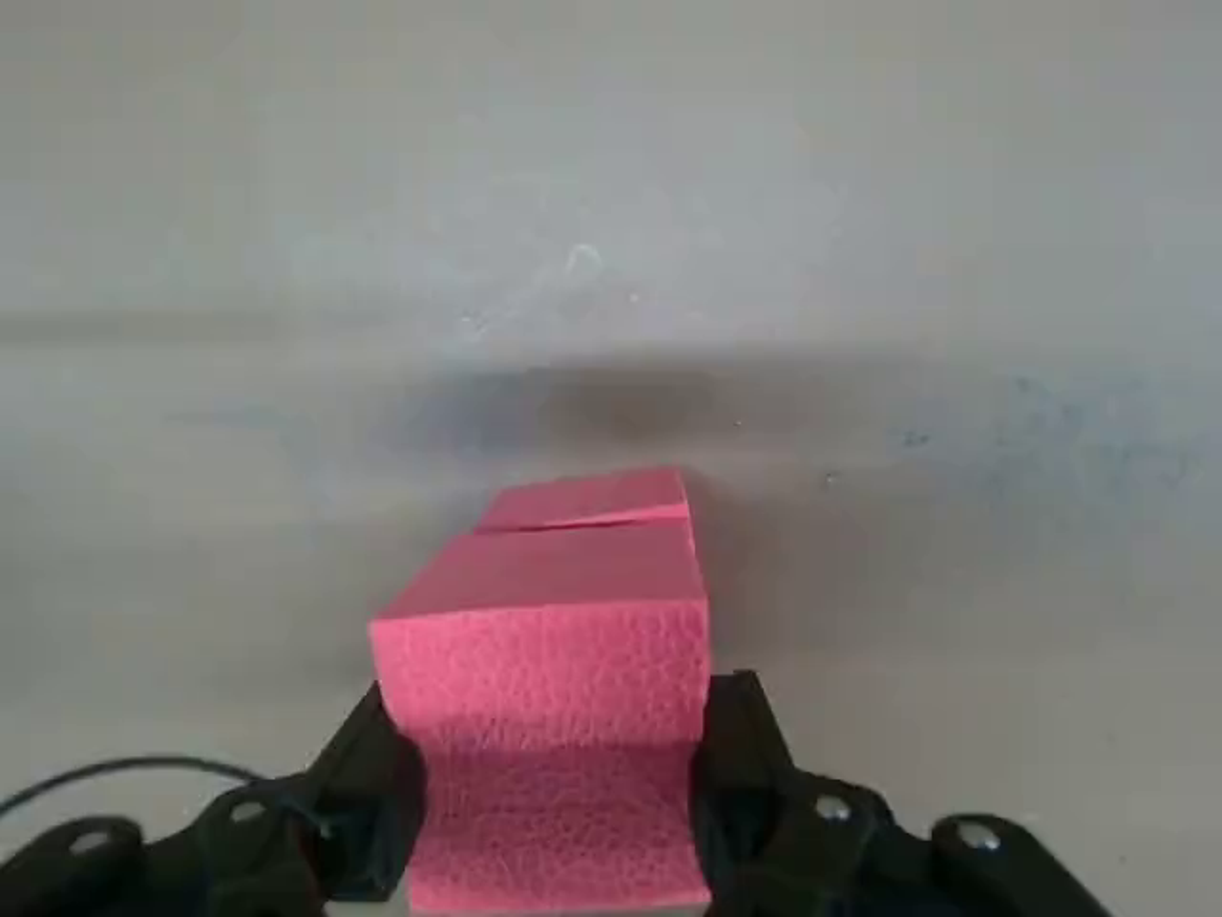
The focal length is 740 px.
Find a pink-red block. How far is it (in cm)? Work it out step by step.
Position in the image: (541, 660)
Opposite edges: (388, 708), (706, 684)
Apparent size = √((706 - 388)² + (708 - 684)²) = 319 px
True size ≈ 5.1 cm
Depth = focal length · true size / apparent size = 740 · 5.1 / 319 = 11.8 cm
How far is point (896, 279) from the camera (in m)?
0.24
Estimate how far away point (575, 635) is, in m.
0.12
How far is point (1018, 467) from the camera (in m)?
0.25
